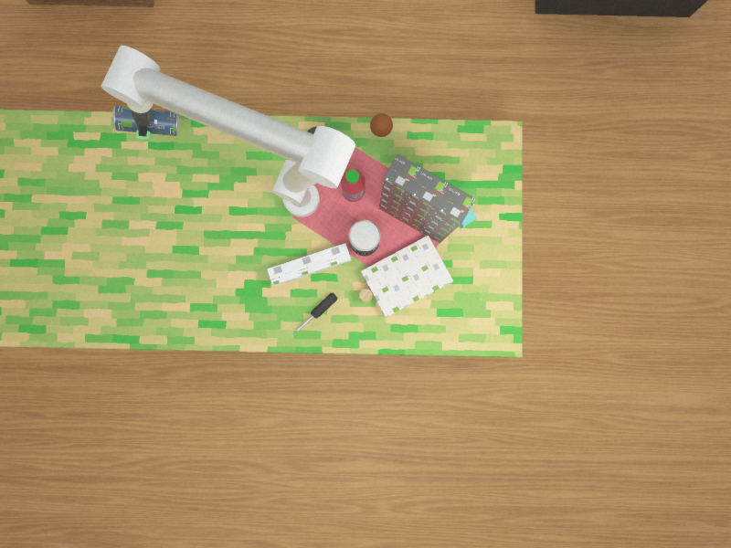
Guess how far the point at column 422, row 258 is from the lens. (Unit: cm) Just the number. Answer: 130
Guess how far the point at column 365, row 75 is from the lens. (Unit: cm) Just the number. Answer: 211
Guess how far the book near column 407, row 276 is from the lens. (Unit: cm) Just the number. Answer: 130
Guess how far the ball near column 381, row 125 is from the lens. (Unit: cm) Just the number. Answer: 131
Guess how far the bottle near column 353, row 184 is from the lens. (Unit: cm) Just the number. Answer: 122
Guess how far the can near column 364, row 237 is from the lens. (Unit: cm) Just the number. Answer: 123
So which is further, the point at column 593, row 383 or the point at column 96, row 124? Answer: point at column 593, row 383
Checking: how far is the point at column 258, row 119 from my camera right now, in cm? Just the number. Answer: 84
